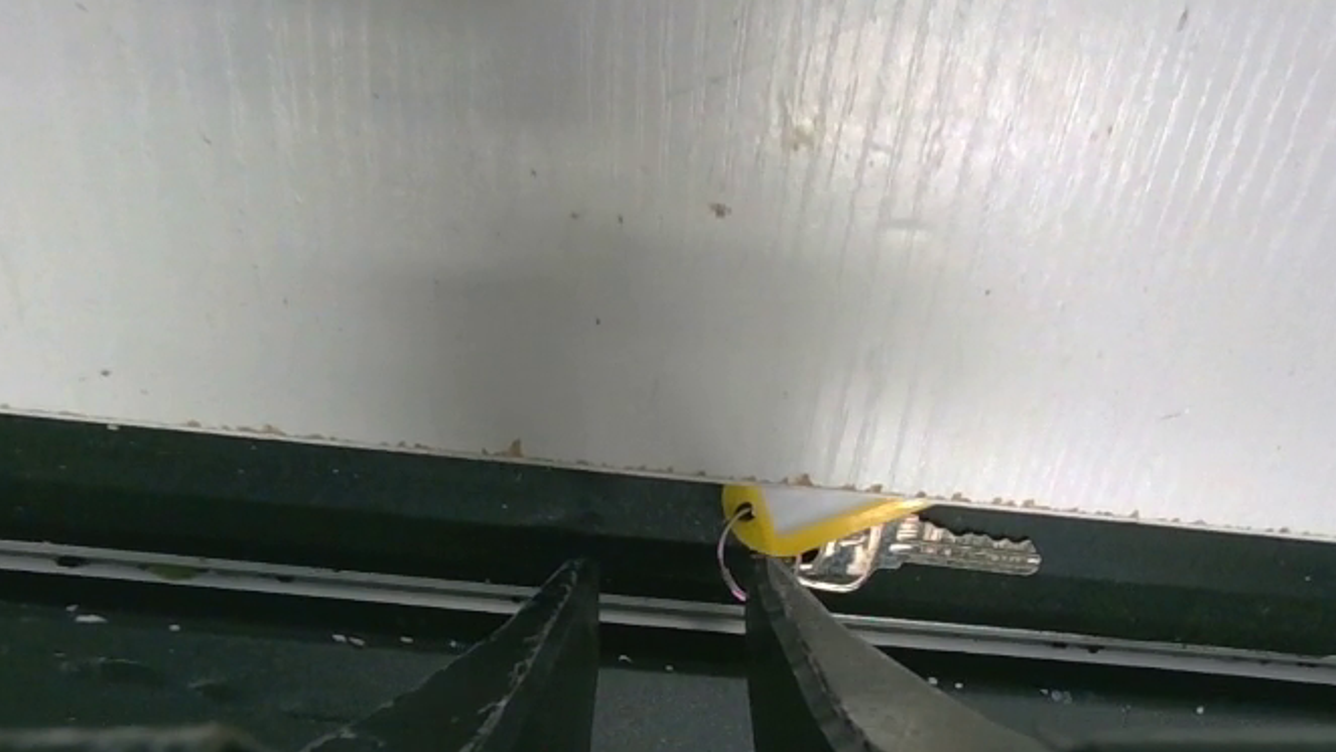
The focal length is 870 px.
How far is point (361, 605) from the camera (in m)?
0.156
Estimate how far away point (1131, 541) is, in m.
0.158
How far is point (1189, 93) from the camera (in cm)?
11.4
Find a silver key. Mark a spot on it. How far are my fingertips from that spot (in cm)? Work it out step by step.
Where the fingertips would meet: at (671, 573), depth ≈ 14.9 cm
Silver key: at (905, 541), depth ≈ 15.8 cm
Forward = object depth - fingertip depth = 15.8 - 14.9 = 0.9 cm
Right of the fingertips ≈ 4.3 cm
Down from the fingertips ≈ -0.5 cm
Distance = sqrt(forward^2 + right^2 + down^2) = sqrt(0.9^2 + 4.3^2 + (-0.5)^2) = 4.4 cm
